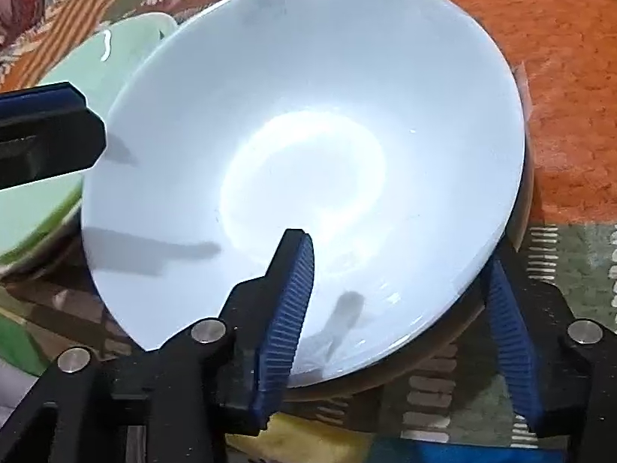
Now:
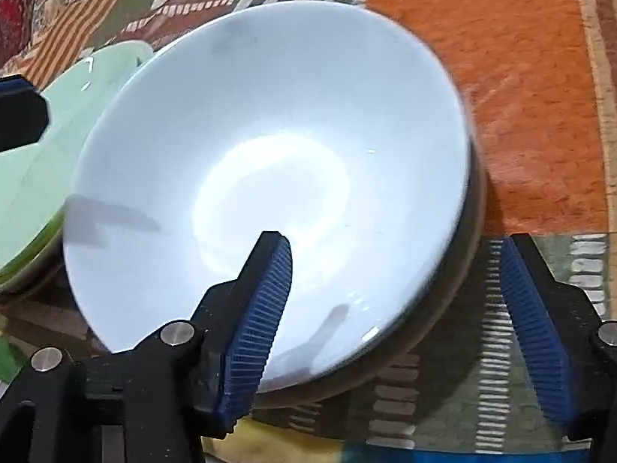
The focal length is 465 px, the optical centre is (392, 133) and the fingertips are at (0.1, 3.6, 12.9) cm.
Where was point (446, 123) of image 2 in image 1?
[498, 98]
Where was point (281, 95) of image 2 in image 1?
[310, 72]
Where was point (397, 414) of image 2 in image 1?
[432, 406]
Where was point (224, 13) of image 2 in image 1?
out of view
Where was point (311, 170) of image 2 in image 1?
[342, 152]
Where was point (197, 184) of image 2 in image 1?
[223, 165]
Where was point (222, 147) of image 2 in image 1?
[249, 126]
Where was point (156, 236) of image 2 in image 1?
[179, 220]
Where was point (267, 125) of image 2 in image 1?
[295, 102]
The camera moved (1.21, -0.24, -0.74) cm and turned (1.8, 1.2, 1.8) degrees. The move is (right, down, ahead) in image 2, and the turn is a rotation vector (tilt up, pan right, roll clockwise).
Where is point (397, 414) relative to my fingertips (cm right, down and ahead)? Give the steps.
Match in image 1: (432, 406)
Lens distortion: too large to triangulate
Depth ≈ 14.5 cm
Right of the camera ≈ 0.2 cm
Down from the camera ≈ 10.1 cm
From the fingertips = (right, down, depth) − fingertips = (0.2, 10.1, 14.5) − (0.1, 3.6, 12.9) = (0.1, 6.5, 1.6) cm
Would closing now pinch that exact spot? no
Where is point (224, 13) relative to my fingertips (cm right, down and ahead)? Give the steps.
Match in image 1: out of view, so can't triangulate
Depth ≈ 29.7 cm
Right of the camera ≈ -11.5 cm
Down from the camera ≈ -8.3 cm
From the fingertips = (right, down, depth) − fingertips = (-11.5, -8.3, 29.7) − (0.1, 3.6, 12.9) = (-11.6, -11.9, 16.8) cm
Would closing now pinch that exact spot? no
